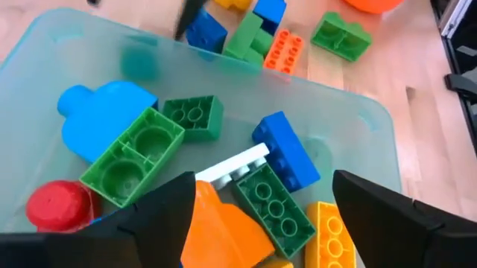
The gap from the gripper tips to the light green brick at (134, 155) is around 93 mm.
Relative to where the gripper currently aims, the yellow brick at (332, 234) lies 61 mm right and 79 mm down.
The in-plane displacement between the gripper axis and the orange brick at (220, 234) amounts to 23 mm left and 52 mm down.
To face the dark green brick at (272, 210) head-on, the hand should translate 14 mm right and 62 mm down.
The lateral shift required before the jaws line up with the blue brick at (287, 152) is 27 mm right.
The white brick at (232, 165) lies roughly 70 mm from the fingertips.
To be level with the yellow brick at (332, 234), the gripper must still advance 52 mm.
The distance between the lens and the blue brick at (287, 152) is 192 mm.
